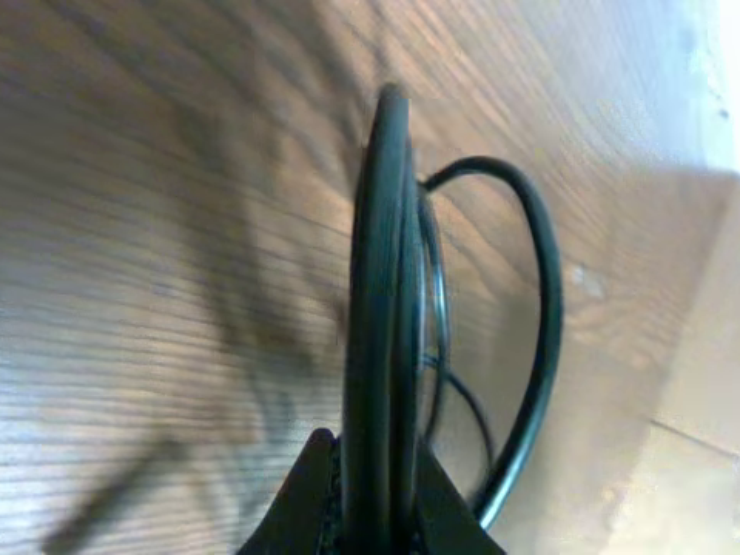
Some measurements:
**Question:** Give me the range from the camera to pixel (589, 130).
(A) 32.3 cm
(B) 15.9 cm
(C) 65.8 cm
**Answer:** A

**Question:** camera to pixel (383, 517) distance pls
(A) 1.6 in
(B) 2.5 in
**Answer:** B

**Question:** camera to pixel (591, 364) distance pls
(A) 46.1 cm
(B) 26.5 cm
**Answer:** A

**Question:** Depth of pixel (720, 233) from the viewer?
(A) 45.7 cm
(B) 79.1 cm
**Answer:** B

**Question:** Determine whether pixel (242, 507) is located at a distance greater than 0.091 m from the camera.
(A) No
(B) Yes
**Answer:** B

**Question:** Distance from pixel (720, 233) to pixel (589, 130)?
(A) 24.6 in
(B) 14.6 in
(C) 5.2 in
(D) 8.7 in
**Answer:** A

